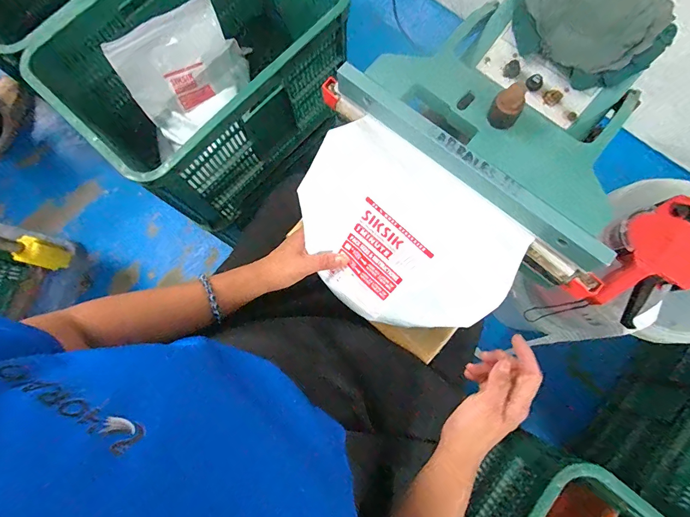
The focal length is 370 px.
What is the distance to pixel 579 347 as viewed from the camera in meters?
1.144

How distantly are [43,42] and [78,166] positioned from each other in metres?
0.708

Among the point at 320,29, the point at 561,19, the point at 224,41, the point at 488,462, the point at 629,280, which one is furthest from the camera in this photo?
the point at 224,41

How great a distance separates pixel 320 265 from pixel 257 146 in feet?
1.425

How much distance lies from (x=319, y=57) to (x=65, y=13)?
1.485 ft

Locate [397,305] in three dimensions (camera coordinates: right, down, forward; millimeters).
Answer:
(61, 55, 430)

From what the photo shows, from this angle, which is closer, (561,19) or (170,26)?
(561,19)

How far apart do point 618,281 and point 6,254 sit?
1272 millimetres

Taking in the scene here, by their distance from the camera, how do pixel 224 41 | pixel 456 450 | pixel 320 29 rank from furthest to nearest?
pixel 224 41, pixel 320 29, pixel 456 450

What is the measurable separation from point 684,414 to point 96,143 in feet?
4.148

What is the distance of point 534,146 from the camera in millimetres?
396

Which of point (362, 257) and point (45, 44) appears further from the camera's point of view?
point (45, 44)

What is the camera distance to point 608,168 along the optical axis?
3.361 feet

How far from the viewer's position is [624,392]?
3.143ft

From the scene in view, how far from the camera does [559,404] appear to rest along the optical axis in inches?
42.69

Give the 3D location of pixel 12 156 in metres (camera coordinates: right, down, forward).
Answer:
(-1.130, -0.346, 1.249)

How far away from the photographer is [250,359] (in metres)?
0.338

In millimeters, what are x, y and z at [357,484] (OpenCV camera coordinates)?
(14, 243, 394)

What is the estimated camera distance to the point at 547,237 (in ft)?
1.312

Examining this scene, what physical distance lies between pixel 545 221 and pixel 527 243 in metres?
0.036

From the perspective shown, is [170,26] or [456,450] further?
[170,26]

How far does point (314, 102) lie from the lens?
2.594 feet

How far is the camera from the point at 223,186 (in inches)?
30.07
